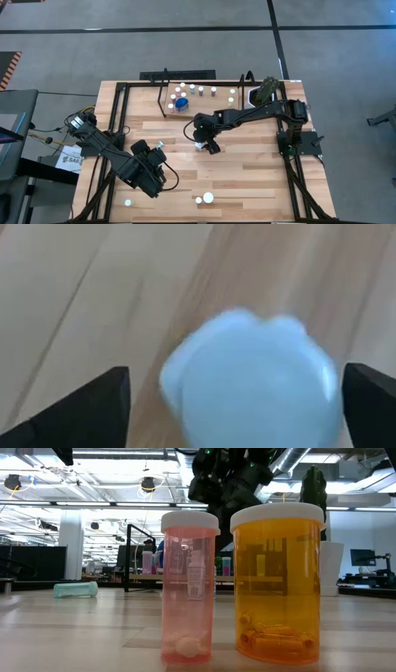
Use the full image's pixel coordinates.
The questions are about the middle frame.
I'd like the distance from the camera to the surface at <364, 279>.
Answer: 7.5 in
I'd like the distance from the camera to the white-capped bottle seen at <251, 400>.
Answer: 4.0 in
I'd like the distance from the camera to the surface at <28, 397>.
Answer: 7.2 in
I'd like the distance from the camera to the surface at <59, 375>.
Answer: 7.3 in
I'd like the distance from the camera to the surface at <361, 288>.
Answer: 7.5 in
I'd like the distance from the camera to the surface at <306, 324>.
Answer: 7.4 in
